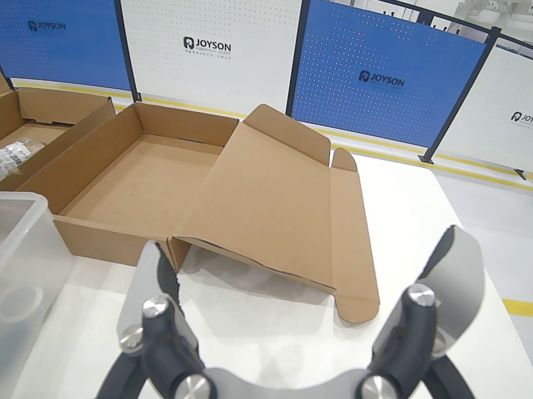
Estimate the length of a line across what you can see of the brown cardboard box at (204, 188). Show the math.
Actual span ~ 47.9 cm
Edges: (63, 153), (366, 228)
Apparent span = sqrt((366 - 63)**2 + (228 - 153)**2) = 312 px
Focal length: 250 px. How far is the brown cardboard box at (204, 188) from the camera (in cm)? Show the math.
Depth = focal length * actual span / apparent span = 250 * 47.9 / 312 = 38.4 cm
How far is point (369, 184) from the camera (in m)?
0.514
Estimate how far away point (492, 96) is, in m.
2.023
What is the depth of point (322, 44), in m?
1.958
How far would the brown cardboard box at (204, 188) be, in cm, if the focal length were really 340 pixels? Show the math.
Depth = focal length * actual span / apparent span = 340 * 47.9 / 312 = 52.2 cm
